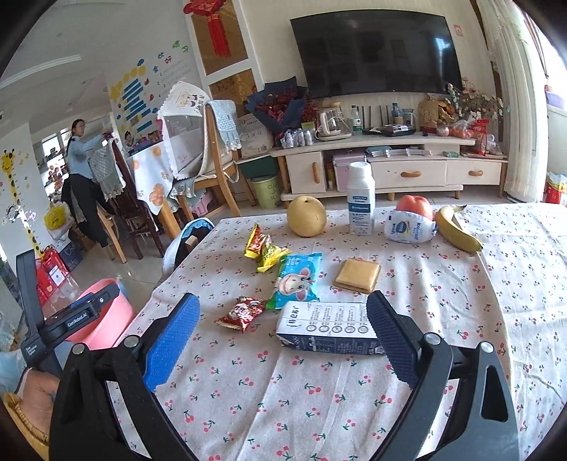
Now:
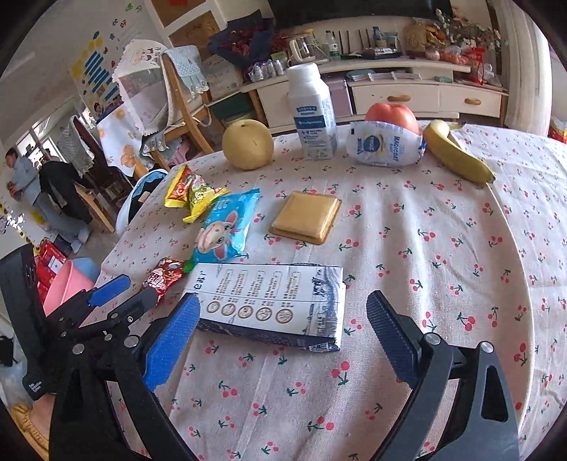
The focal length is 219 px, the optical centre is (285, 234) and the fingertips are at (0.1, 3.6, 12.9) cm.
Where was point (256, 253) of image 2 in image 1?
[324, 298]
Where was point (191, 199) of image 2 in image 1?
[264, 253]
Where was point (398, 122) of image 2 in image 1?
[420, 212]
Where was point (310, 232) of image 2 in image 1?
[363, 286]
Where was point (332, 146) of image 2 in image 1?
[371, 226]
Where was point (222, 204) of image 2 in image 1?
[293, 261]
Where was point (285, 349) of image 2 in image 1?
[354, 356]
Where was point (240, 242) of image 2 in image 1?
[315, 290]
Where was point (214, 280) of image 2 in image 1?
[307, 312]
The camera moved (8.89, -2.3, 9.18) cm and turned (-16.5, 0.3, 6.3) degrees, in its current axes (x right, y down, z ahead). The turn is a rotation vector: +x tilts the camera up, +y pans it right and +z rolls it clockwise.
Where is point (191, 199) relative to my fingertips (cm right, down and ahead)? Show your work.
In image 1: (264, 253)
Lens distortion: too large to triangulate
Depth ≈ 27.7 cm
Right of the camera ≈ -12.8 cm
Down from the camera ≈ -4.9 cm
From the fingertips = (right, down, depth) - fingertips = (-12.8, -4.9, 27.7) - (0.1, 3.6, 12.9) = (-12.9, -8.5, 14.8) cm
Between the fingers? no
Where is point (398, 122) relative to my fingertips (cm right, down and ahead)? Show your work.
In image 1: (420, 212)
Lens distortion: too large to triangulate
Depth ≈ 20.9 cm
Right of the camera ≈ 13.5 cm
Down from the camera ≈ -13.3 cm
From the fingertips = (right, down, depth) - fingertips = (13.5, -13.3, 20.9) - (0.1, 3.6, 12.9) = (13.4, -16.9, 8.0) cm
Between the fingers? no
